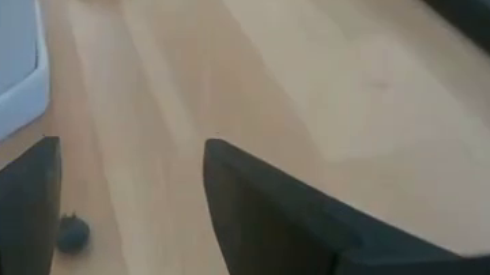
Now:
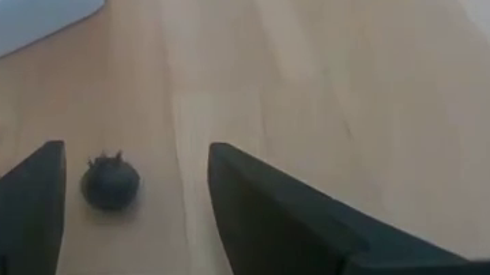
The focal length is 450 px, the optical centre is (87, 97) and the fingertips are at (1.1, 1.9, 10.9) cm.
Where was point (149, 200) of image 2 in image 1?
[97, 244]
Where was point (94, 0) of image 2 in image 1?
[42, 106]
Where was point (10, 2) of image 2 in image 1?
out of view
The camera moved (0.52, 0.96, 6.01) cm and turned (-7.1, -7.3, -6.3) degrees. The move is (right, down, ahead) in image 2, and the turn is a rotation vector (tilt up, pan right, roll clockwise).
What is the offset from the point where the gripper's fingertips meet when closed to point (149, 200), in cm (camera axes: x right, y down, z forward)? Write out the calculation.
Same point in image 1: (97, 244)
Lens distortion: small, but the point shifts too little to triangulate reliably
Depth ≈ 11.7 cm
Right of the camera = (x - centre x) * depth / focal length = (149 - 87) * 11.7 / 450 = 1.6 cm
Down from the camera = (y - centre y) * depth / focal length = (200 - 97) * 11.7 / 450 = 2.7 cm
Offset = (right, down, depth) - fingertips = (1.6, 2.7, 11.7) - (1.1, 1.9, 10.9) = (0.5, 0.8, 0.8) cm
Between the fingers? maybe
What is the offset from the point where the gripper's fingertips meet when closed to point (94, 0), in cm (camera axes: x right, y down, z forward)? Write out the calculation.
Same point in image 1: (42, 106)
Lens distortion: small
With the camera's turn undone = (42, 106) rotated by (7.1, 7.3, 6.3) degrees = (102, 48)
Parallax in y = 48 - 0 = 48 px
Pixels from centre = 48 - 97 = -49 px
Depth = (focal length * move down - pixels from centre * move ahead) / parallax = (450 * 0.96 - (-49) * 6.01) / 48 = (432 - (-294.49)) / 48 = 726.49 / 48 = 15.1 cm
Right of the camera = (x - centre x) * depth / focal length = (94 - 87) * 15.1 / 450 = 0.2 cm
Down from the camera = (y - centre y) * depth / focal length = (0 - 97) * 15.1 / 450 = -3.3 cm
Offset = (right, down, depth) - fingertips = (0.2, -3.3, 15.1) - (1.1, 1.9, 10.9) = (-0.9, -5.2, 4.2) cm
Between the fingers? no
